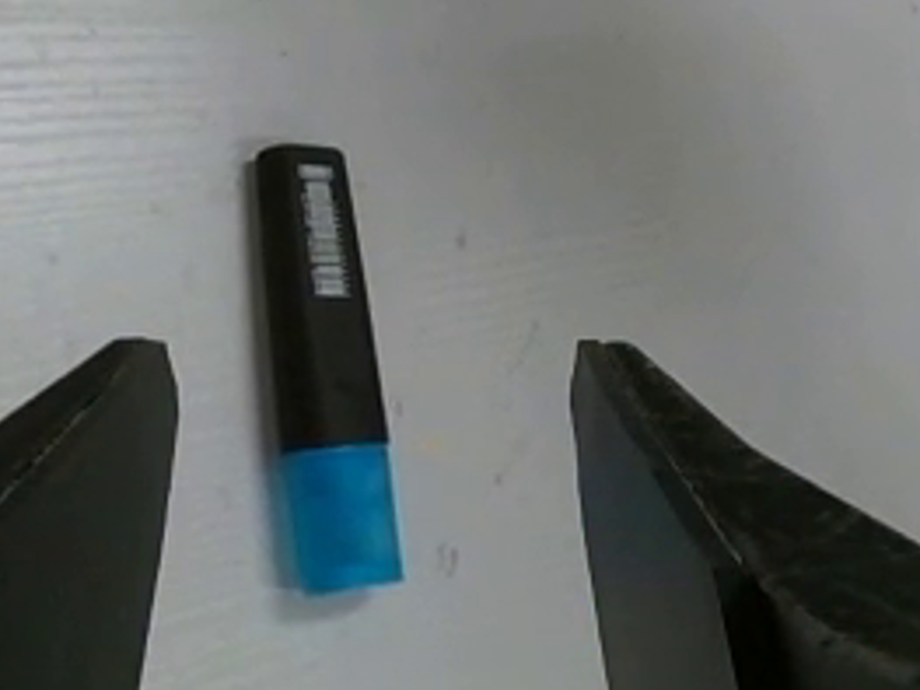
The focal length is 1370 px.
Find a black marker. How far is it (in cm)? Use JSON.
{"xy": [330, 422], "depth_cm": 31.1}
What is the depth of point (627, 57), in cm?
42.8
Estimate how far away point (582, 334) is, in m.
0.388
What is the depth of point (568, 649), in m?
0.357
